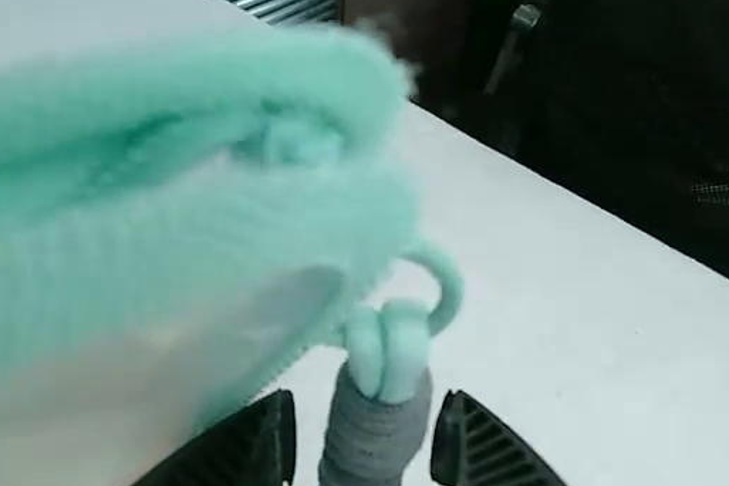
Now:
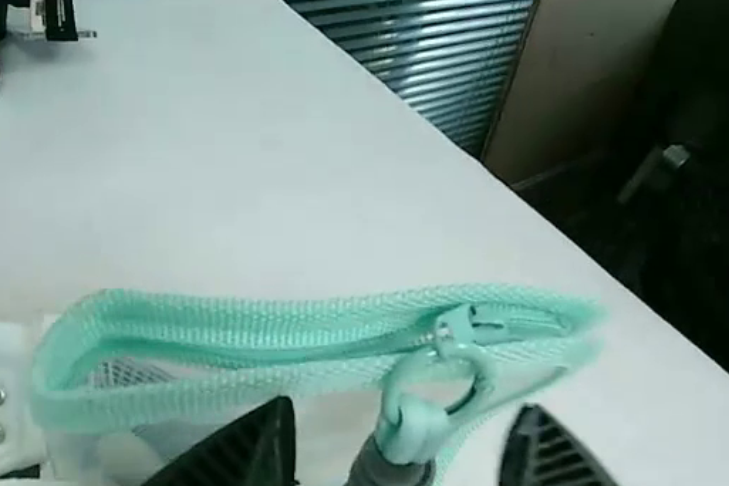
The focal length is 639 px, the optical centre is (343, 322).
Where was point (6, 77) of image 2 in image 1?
out of view
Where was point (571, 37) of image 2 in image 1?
out of view
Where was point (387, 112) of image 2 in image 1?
[169, 18]
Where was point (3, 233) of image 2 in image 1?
out of view
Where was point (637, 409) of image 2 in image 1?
[536, 300]
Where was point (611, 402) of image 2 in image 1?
[505, 299]
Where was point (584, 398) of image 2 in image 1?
[473, 302]
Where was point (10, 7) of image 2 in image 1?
out of view
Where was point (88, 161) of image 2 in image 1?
out of view
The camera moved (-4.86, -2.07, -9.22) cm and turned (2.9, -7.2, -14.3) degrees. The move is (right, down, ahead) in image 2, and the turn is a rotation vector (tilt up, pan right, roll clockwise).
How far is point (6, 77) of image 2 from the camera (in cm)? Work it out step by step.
Same point in image 1: out of view, so can't triangulate
Depth ≈ 46.9 cm
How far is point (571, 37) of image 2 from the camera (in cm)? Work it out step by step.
Same point in image 1: out of view, so can't triangulate
Depth ≈ 90.6 cm
